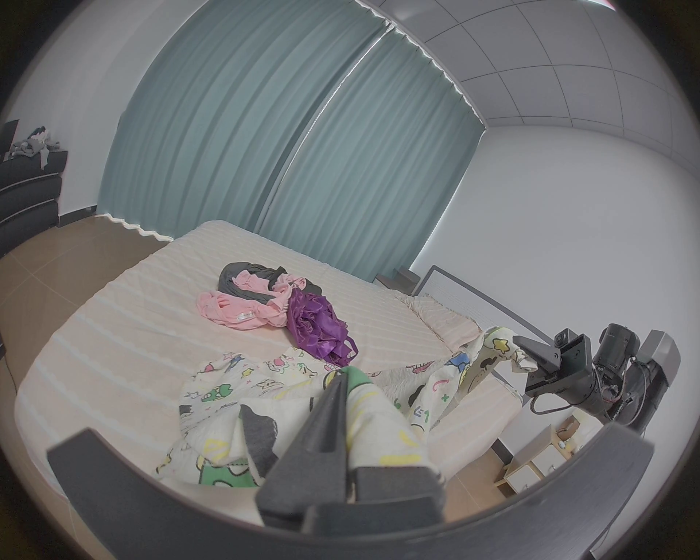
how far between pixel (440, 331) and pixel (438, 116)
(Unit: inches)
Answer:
83.6 in
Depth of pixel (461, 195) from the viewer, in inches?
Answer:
73.4 in
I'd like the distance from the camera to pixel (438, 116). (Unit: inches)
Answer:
57.9 in
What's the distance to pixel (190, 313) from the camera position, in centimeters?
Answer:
37.2 cm
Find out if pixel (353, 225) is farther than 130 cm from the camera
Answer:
Yes
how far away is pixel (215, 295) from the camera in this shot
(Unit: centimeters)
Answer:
43.1 cm
